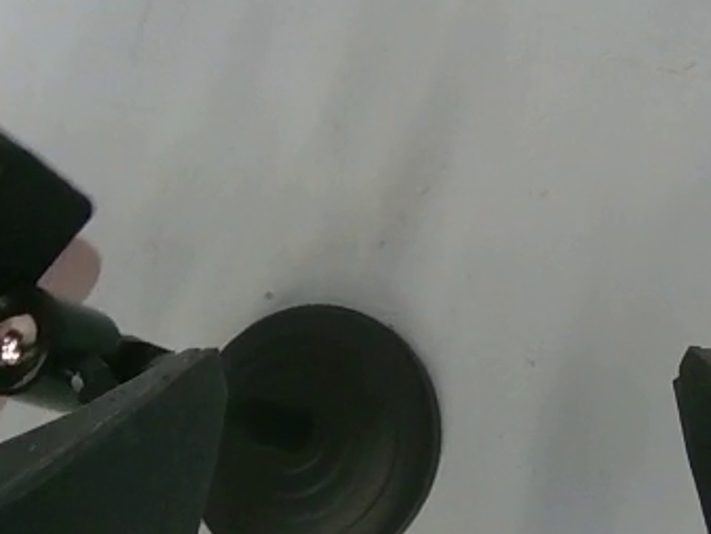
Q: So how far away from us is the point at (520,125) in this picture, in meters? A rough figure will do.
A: 0.37 meters.
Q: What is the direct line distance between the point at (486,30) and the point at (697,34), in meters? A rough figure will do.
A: 0.10 meters.
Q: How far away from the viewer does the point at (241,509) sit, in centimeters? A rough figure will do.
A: 35 centimeters.
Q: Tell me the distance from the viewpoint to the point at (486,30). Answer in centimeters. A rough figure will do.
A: 39 centimeters.
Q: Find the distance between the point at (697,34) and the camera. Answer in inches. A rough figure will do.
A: 14 inches.
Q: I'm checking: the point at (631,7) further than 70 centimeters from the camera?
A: No.
